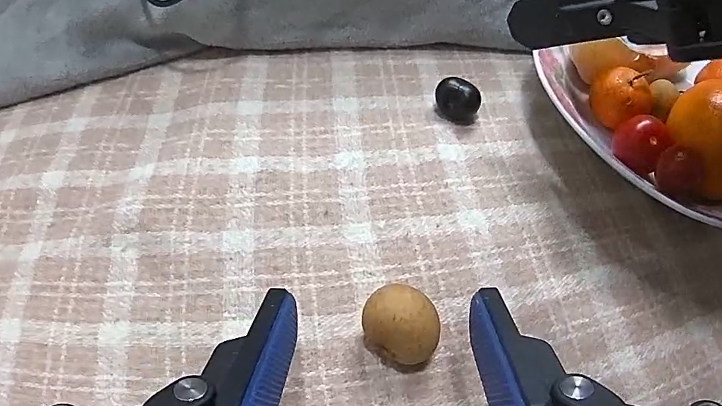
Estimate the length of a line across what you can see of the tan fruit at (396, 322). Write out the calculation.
Actual span ≈ 2.8 cm
Edges: (363, 306), (439, 344)
Apparent span = √((439 − 363)² + (344 − 306)²) = 85 px
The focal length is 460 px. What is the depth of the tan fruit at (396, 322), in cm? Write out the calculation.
Depth = focal length × actual span / apparent span = 460 × 2.8 / 85 = 15.2 cm
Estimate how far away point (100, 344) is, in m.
0.140
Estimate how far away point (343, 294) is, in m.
0.170
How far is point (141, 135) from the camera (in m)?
0.206
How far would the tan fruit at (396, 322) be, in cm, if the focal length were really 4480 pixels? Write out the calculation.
Depth = focal length × actual span / apparent span = 4480 × 2.8 / 85 = 147.6 cm
